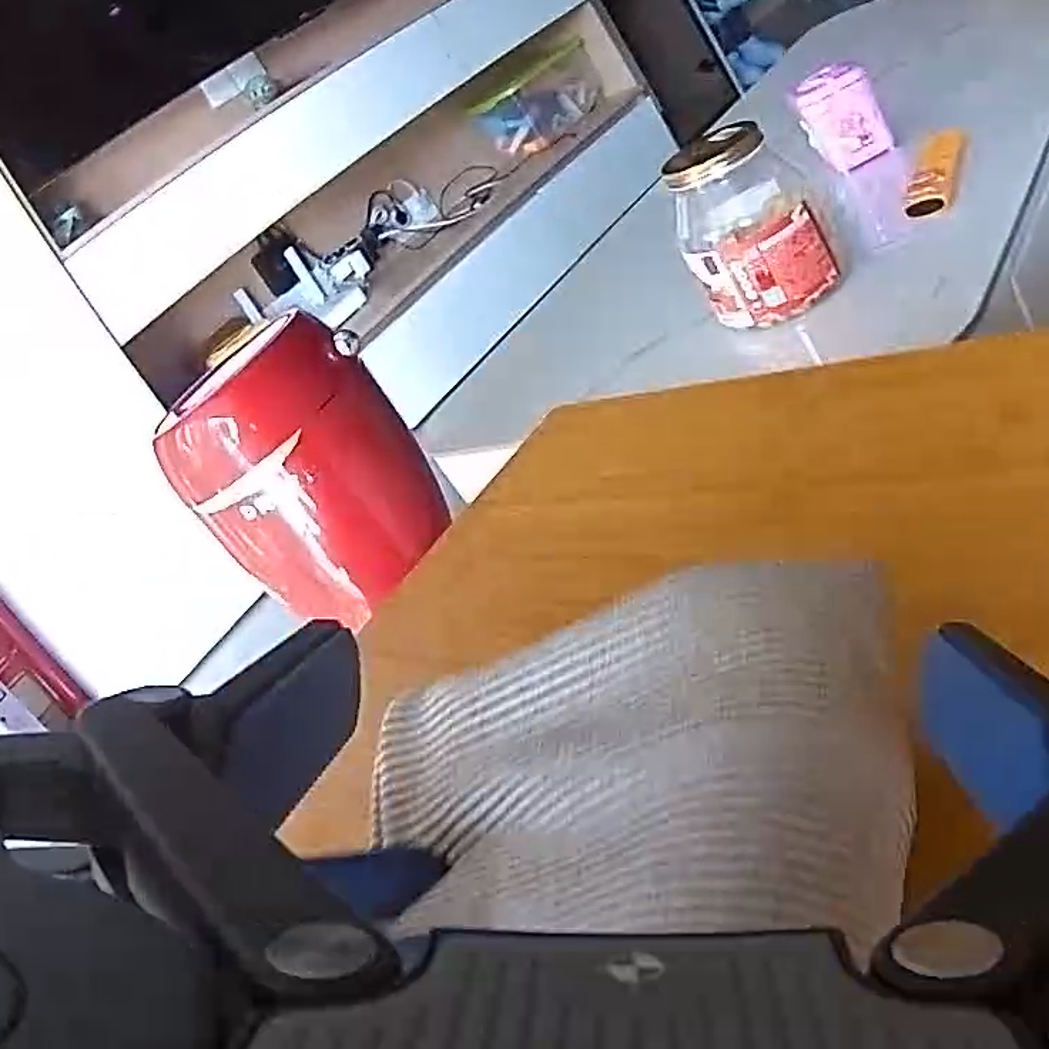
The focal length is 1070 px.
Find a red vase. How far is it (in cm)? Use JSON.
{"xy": [285, 452], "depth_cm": 104.1}
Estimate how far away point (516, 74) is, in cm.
288.6
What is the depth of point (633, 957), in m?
0.055
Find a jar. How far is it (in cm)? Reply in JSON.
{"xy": [753, 240], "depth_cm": 80.5}
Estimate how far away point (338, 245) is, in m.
2.609
